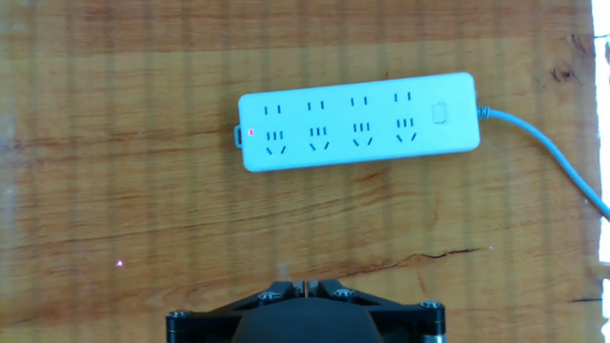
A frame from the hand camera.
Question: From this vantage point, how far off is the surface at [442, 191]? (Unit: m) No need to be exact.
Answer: The surface at [442, 191] sits about 0.44 m away.

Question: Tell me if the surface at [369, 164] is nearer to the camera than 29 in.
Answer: yes

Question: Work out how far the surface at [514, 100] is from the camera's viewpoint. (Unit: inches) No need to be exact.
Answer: About 18 in.

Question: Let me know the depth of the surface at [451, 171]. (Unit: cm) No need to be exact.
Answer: Close to 44 cm.

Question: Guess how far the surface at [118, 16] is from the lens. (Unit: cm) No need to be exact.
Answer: Roughly 45 cm from the viewpoint.

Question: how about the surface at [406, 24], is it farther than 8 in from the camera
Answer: yes

